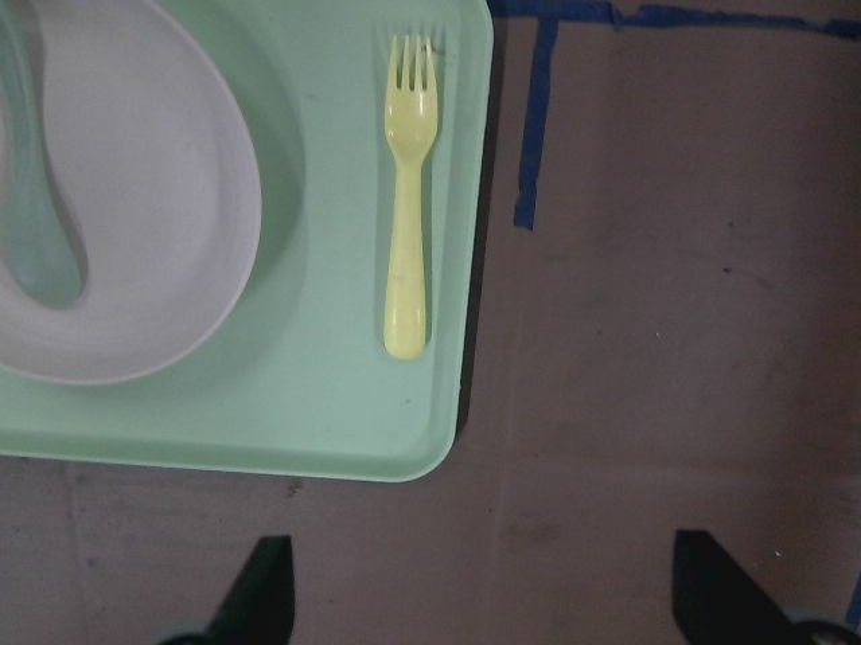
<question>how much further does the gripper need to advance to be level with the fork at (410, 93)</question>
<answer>14.8 centimeters in the pointing direction.</answer>
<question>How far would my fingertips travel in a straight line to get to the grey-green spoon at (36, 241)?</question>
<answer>Roughly 27.4 centimeters.</answer>
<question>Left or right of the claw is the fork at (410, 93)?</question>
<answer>From what I can see, left.</answer>
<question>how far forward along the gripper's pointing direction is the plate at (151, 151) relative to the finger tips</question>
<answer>15.7 centimeters forward.</answer>
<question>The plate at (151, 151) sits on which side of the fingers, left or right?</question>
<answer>Should be left.</answer>
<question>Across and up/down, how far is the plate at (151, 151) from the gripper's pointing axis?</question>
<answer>You'd move 15.1 centimeters left and 12.9 centimeters up.</answer>
